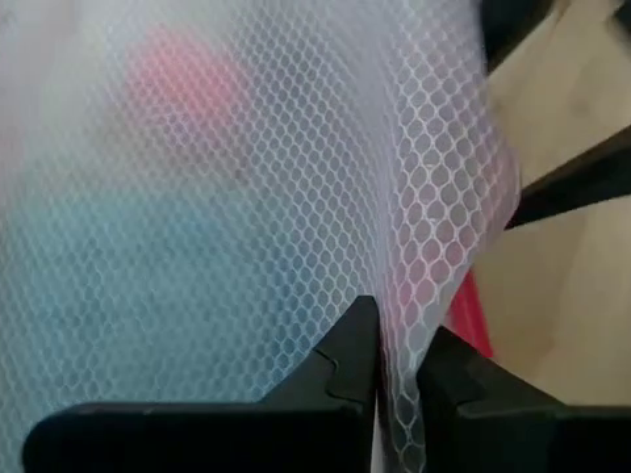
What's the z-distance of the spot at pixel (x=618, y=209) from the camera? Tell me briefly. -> The spot at pixel (x=618, y=209) sits 257 mm from the camera.
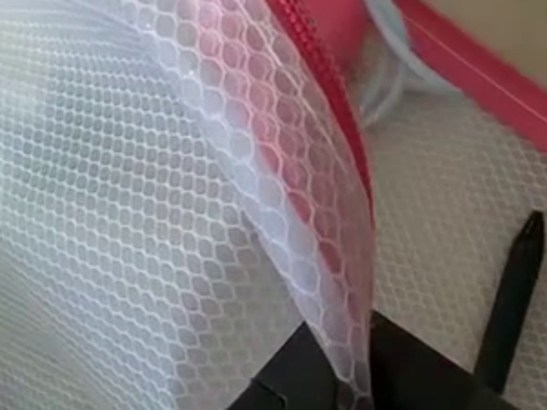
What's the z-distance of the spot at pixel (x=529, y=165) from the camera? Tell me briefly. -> The spot at pixel (x=529, y=165) sits 190 mm from the camera.
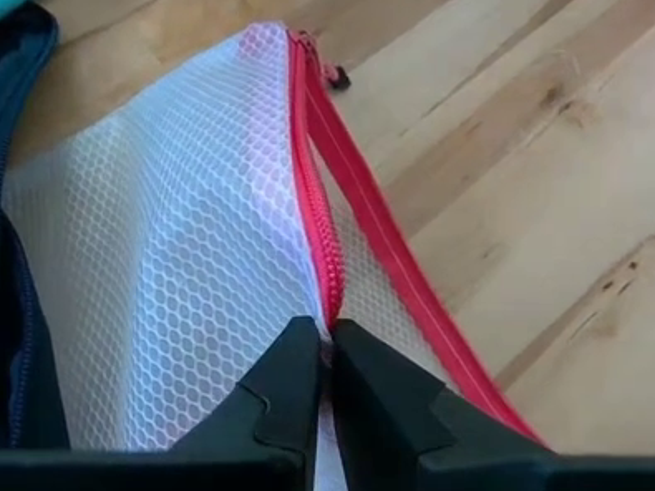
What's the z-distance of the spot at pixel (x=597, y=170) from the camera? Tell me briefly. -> The spot at pixel (x=597, y=170) sits 324 mm from the camera.
